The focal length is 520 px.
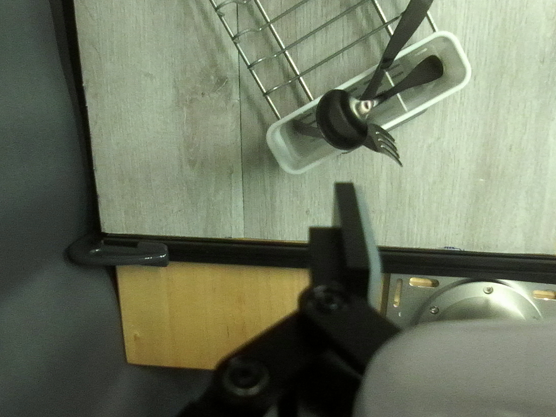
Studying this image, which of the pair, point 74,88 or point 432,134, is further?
point 74,88

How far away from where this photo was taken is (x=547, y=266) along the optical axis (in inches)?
19.23

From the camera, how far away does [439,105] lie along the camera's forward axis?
472 mm

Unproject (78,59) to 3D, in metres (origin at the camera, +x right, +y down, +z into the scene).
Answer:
(-0.195, -0.146, 0.519)

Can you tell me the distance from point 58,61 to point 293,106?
0.238 metres

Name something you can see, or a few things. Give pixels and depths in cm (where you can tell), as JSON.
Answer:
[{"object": "spoon", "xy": [340, 121], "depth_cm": 34.6}, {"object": "wire rack", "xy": [269, 22]}]

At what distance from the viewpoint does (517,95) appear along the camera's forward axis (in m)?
0.458

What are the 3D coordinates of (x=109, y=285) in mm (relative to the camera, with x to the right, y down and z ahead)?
(-186, 86, 586)

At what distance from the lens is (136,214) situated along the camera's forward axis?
1.820ft

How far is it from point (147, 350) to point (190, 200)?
0.193m

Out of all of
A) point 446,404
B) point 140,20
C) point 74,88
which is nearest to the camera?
point 446,404

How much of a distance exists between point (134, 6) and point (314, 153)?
0.230 m

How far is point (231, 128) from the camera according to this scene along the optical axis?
0.510 meters

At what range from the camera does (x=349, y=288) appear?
4.28 inches

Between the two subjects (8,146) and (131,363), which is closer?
(8,146)

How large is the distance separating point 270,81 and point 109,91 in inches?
6.35

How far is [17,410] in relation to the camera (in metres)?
0.441

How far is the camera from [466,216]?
1.632ft
